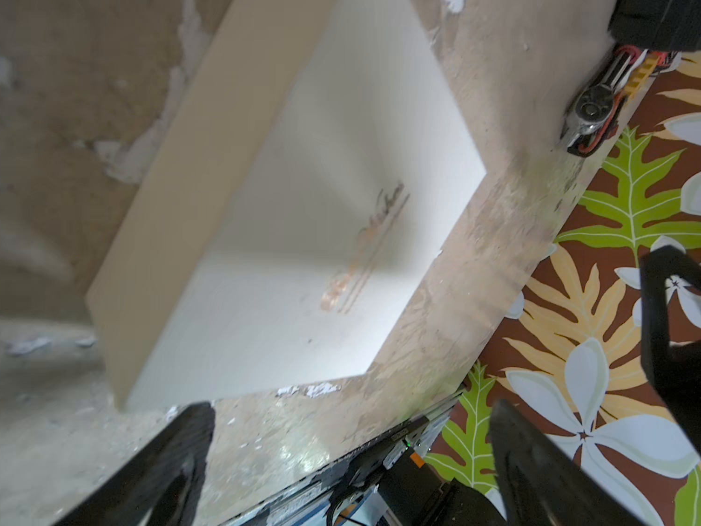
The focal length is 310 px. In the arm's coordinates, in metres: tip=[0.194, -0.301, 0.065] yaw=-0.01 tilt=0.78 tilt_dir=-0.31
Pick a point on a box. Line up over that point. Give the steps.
Box: at (299, 210)
Where the gripper would land: (319, 377)
Offset right in the picture: about -0.001 m
Offset up in the picture: about 0.063 m
Picture right, in the arm's axes = (cos(yaw), sin(yaw)) = (cos(-0.01), sin(-0.01)) = (1.000, -0.010)
Picture up, in the arm's axes = (-sin(yaw), cos(yaw)) = (0.010, 1.000)
Move = offset right * picture right + offset up * picture up = -0.001 * (1.000, -0.010) + 0.063 * (0.010, 1.000) = (0.000, 0.063) m
Goal = tip + move = (0.194, -0.301) + (0.000, 0.063) = (0.194, -0.238) m
Distance to move = sqrt(0.000^2 + 0.063^2) = 0.063 m
Lined up before the move (within 0.02 m)? 0.063 >= 0.02, so no
